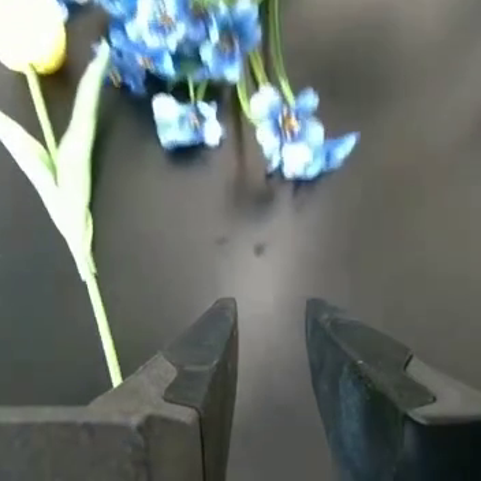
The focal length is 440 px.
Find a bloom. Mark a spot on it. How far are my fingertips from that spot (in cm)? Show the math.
Where the fingertips would meet: pixel (274, 316), depth ~ 11.0 cm
Bloom: pixel (189, 126), depth ~ 22.8 cm
Ahead = object depth - fingertip depth = 22.8 - 11.0 = 11.8 cm
Right of the fingertips ~ -3.3 cm
Down from the fingertips ~ -7.7 cm
Distance = sqrt(ahead**2 + right**2 + down**2) = sqrt(11.8**2 + (-3.3)**2 + (-7.7)**2) = 14.5 cm
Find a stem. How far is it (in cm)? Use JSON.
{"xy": [88, 276], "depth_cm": 21.7}
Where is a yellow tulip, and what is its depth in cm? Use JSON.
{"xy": [28, 25], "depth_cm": 22.0}
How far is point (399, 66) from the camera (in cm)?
27.8
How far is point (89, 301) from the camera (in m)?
0.216
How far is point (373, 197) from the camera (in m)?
0.251
